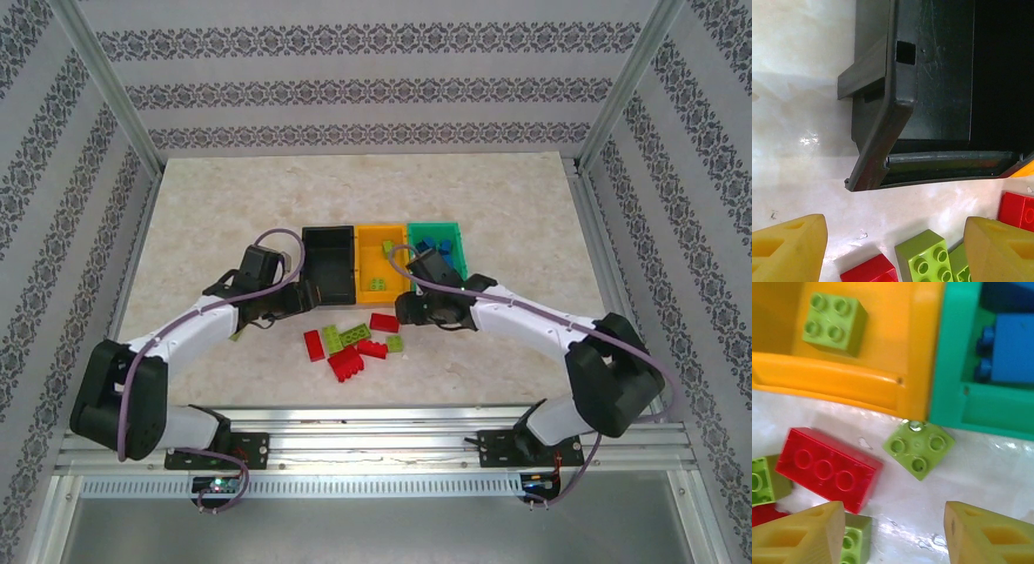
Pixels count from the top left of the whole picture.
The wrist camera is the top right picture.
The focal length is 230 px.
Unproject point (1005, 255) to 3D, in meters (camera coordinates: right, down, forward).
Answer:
(0.031, 0.031, 0.062)

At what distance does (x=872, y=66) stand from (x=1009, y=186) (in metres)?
0.193

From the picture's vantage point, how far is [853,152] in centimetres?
14.9

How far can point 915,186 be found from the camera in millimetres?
171

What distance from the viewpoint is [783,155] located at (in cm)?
13.0

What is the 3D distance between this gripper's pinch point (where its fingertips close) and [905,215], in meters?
0.077

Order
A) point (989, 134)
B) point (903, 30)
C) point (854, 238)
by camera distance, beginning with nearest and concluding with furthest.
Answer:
point (903, 30) → point (854, 238) → point (989, 134)

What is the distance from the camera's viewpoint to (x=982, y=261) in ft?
0.251

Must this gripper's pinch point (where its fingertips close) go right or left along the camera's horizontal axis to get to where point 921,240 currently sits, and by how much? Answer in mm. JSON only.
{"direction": "right", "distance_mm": 19}

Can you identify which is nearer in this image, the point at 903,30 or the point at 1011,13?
the point at 903,30

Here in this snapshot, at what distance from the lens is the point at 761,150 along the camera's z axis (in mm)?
125

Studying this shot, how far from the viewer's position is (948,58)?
6.95 inches

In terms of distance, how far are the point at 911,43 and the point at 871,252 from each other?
0.450 feet

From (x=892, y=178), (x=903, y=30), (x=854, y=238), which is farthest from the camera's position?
(x=854, y=238)

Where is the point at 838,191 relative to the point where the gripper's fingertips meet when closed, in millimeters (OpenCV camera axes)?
(-35, -3, 52)

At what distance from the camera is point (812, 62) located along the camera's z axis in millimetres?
135

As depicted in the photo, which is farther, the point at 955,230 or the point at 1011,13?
the point at 955,230

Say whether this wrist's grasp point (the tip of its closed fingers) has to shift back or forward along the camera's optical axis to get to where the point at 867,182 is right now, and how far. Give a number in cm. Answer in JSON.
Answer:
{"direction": "forward", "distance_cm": 2.0}

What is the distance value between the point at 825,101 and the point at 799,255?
0.302 feet

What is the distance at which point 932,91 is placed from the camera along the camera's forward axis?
0.171 metres

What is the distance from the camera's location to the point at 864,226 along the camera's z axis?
154 mm

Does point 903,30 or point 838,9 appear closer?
point 903,30

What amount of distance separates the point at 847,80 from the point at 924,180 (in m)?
0.070

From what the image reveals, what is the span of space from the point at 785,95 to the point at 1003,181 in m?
0.196

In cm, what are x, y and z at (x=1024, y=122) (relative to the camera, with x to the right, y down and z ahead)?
(8.4, -1.2, 14.7)

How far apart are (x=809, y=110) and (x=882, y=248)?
105mm

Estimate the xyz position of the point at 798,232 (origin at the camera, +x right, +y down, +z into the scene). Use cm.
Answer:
(-3.1, 3.0, 7.4)
